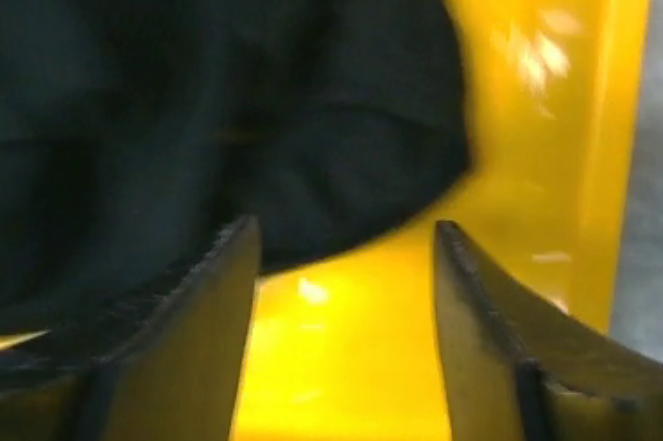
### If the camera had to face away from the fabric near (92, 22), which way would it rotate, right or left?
Right

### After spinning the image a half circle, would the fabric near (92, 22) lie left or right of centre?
Right

